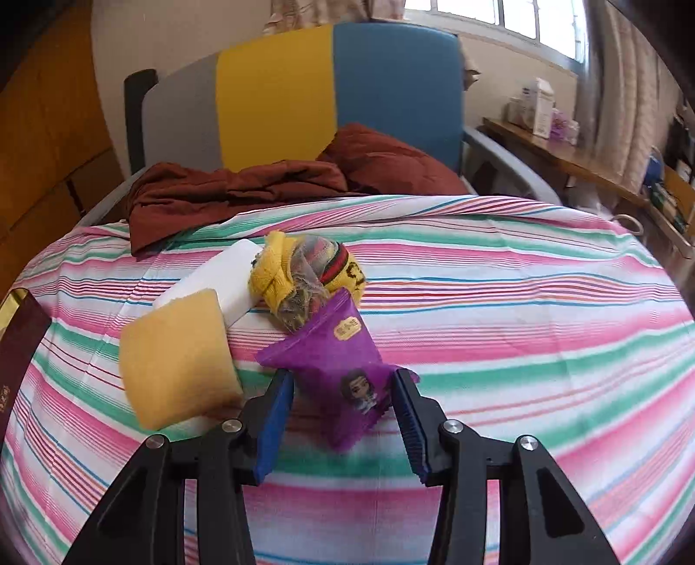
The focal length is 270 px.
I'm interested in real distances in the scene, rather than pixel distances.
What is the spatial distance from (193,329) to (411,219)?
0.208 metres

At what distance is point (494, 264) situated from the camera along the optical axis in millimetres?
195

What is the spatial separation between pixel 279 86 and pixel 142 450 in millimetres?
855

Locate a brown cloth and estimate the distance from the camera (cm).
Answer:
[269, 183], 24.9 cm

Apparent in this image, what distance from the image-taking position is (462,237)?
222 mm

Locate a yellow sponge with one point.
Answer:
[178, 357]

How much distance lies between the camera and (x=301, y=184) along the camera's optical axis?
25.3cm

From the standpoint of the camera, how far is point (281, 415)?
3.79 inches

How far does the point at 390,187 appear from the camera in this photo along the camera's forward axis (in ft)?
1.248

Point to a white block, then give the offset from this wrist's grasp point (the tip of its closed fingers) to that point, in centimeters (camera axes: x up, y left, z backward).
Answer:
(217, 278), offset (5.4, 9.0, -4.9)

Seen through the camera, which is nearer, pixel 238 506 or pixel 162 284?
pixel 238 506

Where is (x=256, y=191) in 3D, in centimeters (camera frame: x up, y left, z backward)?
(11.5, 8.7, -24.9)

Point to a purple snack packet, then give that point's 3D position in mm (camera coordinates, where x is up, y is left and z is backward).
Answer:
[343, 370], at (-30, -1, -116)

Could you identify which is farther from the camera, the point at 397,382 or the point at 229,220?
the point at 229,220

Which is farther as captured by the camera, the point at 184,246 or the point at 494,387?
the point at 184,246

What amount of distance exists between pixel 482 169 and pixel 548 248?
0.937 metres

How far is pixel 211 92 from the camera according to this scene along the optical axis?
579 millimetres

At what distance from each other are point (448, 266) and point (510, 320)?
6.6 cm

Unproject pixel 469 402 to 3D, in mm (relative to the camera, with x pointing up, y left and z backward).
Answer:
(-54, -70, -125)

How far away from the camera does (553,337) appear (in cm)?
14.3

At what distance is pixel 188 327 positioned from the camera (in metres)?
0.116
